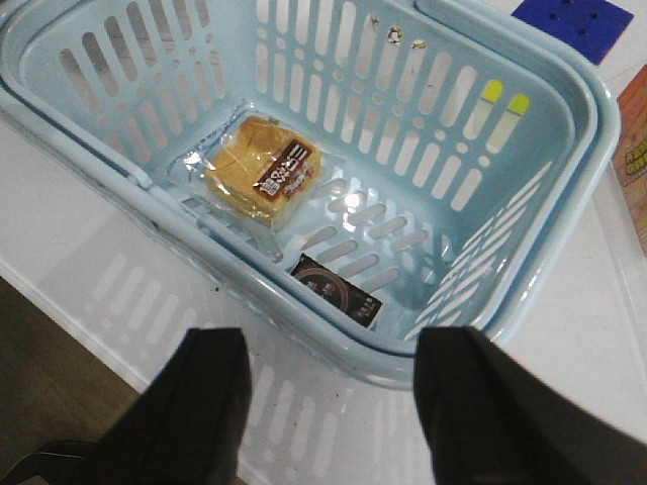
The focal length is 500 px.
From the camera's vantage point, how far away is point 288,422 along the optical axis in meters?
0.363

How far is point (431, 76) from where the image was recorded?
34.5 cm

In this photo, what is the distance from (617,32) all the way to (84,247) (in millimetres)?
499

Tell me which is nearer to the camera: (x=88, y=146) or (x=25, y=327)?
(x=88, y=146)

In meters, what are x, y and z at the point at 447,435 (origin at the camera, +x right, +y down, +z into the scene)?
(0.022, 0.035, 0.087)

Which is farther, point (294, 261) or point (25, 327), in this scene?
point (25, 327)

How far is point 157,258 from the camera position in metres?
0.415

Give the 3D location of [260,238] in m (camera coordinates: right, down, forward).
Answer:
(-0.051, 0.007, 0.422)

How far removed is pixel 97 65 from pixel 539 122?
29.1 cm

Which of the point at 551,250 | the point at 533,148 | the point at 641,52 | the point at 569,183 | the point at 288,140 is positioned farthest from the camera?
the point at 641,52

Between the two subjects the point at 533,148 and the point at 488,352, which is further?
the point at 533,148

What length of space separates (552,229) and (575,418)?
0.575 feet

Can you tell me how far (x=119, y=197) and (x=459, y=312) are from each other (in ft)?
0.565

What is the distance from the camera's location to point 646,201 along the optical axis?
43.8cm

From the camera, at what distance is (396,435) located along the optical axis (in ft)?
1.196

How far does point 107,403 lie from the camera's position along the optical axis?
3.657ft

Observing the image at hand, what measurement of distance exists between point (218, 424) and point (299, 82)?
385 mm

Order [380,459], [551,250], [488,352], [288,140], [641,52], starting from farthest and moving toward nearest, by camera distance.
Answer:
[641,52] > [288,140] > [380,459] > [551,250] > [488,352]

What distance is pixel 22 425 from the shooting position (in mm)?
1081

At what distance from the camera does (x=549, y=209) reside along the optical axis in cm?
24.1

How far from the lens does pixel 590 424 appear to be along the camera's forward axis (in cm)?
7.5

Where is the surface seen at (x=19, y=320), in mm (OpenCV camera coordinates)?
(-712, 213, 1189)
